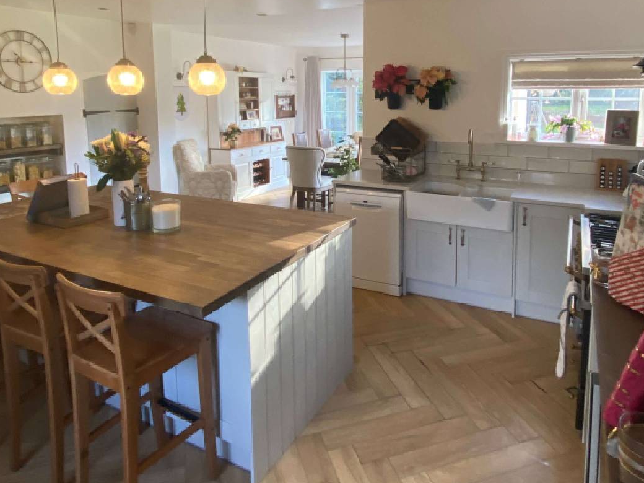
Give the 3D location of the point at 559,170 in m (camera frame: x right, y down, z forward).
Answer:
(1.82, -0.54, 4.28)

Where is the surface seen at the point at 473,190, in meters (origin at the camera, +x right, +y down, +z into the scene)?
(1.17, -0.39, 4.33)

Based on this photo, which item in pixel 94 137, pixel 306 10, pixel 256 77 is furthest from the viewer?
pixel 256 77

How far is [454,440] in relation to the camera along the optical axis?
2679 mm

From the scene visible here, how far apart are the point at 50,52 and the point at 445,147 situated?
4010mm

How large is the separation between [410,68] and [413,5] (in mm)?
498

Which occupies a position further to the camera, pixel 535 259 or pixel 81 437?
pixel 535 259

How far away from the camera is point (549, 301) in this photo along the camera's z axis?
3907 millimetres

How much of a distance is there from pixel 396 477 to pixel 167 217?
164 centimetres

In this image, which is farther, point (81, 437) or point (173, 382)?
point (173, 382)

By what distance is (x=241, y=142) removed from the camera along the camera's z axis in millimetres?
8706

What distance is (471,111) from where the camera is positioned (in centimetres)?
454

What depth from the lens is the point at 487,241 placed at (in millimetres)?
4065

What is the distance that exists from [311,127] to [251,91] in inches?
66.2

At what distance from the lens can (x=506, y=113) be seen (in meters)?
4.46

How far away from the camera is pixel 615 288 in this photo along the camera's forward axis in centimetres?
180

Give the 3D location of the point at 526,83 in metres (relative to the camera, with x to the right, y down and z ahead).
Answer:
(1.59, -1.23, 4.35)

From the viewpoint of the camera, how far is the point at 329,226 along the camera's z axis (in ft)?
9.52

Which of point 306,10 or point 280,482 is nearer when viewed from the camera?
point 280,482

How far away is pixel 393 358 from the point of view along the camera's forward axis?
3485 mm

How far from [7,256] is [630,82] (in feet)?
13.3

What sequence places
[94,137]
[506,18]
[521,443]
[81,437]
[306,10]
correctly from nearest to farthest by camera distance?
1. [81,437]
2. [521,443]
3. [506,18]
4. [306,10]
5. [94,137]

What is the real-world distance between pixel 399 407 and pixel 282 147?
276 inches
